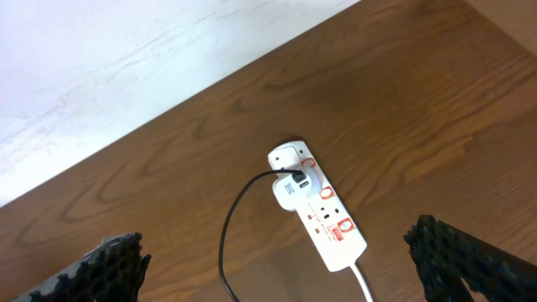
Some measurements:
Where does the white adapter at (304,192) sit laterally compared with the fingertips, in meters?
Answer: right by 0.05m
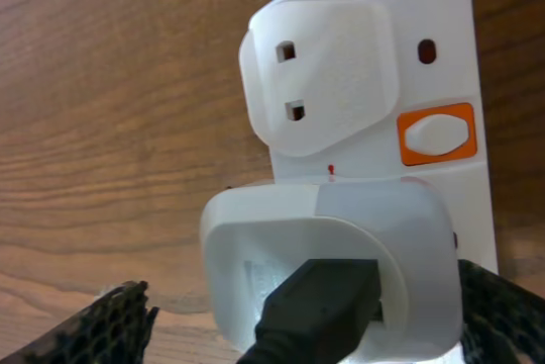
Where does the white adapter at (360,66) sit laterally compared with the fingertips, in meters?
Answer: right by 0.02m
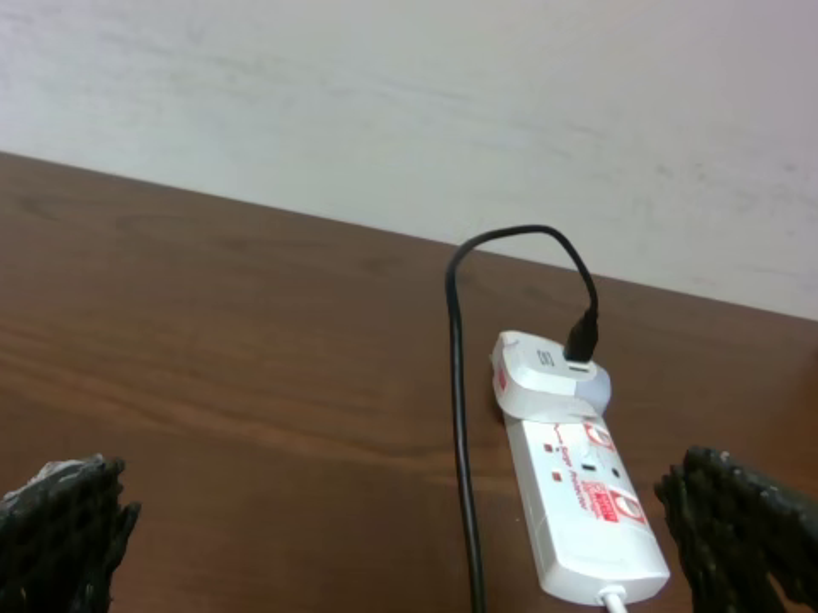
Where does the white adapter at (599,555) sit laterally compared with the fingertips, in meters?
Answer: right by 0.10m
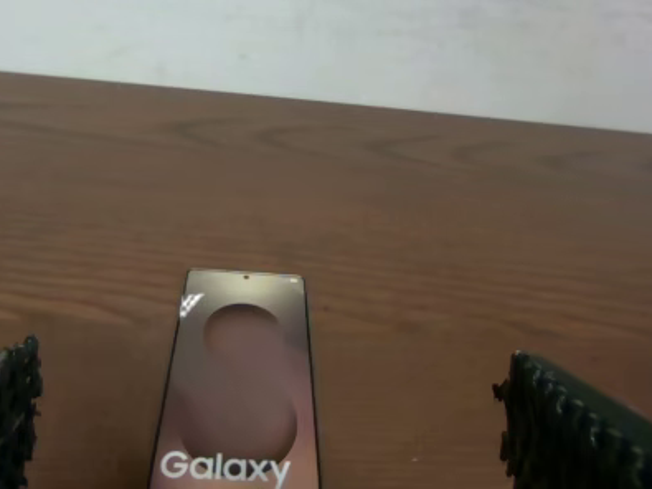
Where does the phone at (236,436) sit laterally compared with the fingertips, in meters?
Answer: left by 0.02m
